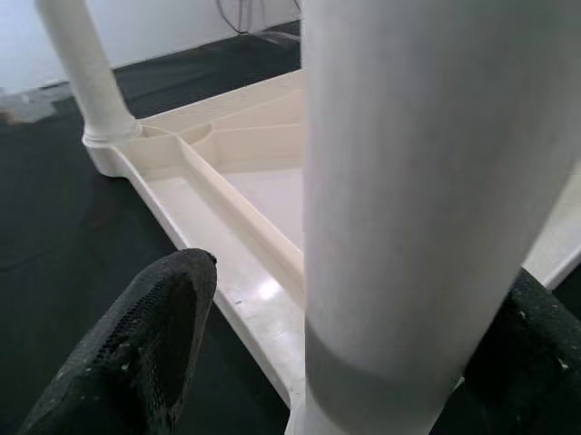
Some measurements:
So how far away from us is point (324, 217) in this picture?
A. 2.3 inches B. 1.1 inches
A.
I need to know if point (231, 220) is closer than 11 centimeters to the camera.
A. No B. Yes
A.
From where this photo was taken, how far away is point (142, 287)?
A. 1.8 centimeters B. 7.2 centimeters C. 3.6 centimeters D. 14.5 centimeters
B.
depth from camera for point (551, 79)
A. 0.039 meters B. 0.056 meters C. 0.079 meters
A.
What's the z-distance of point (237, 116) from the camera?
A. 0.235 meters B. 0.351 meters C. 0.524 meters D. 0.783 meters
B.
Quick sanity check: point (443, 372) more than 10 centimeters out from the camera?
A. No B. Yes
A.
